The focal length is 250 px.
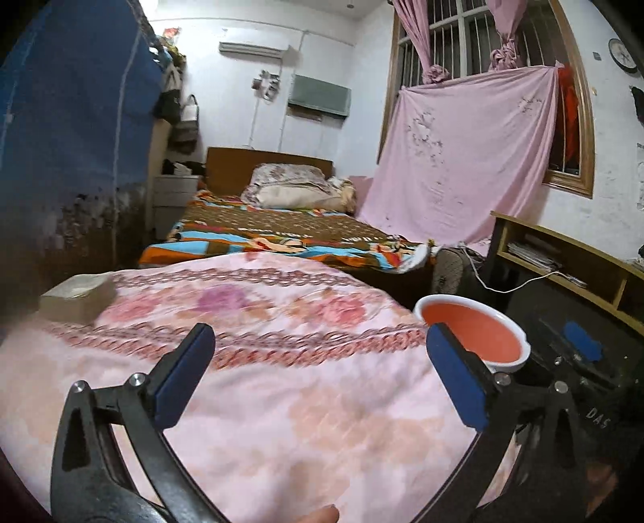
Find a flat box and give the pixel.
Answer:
(79,297)

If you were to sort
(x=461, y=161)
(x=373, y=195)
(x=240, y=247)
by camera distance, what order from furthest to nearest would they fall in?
(x=373, y=195), (x=461, y=161), (x=240, y=247)

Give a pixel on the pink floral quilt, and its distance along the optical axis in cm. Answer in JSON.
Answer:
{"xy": [262, 362], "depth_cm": 21.6}

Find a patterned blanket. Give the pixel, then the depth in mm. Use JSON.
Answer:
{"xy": [281, 237], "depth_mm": 1177}

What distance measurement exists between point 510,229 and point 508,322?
17.65 inches

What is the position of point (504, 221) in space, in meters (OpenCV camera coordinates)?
(0.681, -0.130, 0.711)

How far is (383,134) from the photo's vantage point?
1.974 m

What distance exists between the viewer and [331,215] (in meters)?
2.069

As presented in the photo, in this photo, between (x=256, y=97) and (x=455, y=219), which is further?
(x=256, y=97)

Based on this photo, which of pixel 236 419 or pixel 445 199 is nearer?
pixel 236 419

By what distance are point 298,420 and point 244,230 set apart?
3.747 feet

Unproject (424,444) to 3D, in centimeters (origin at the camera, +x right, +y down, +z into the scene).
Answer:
(8.2, 14.5, 13.6)

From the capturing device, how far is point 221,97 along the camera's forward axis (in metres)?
2.160

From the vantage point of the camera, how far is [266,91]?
7.551 feet

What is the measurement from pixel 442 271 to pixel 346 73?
283.2cm

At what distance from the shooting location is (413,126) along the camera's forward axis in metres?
1.621

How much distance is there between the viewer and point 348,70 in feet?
8.186

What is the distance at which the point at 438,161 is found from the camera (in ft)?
4.666

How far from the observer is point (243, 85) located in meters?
2.186

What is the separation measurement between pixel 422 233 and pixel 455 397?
1.621m
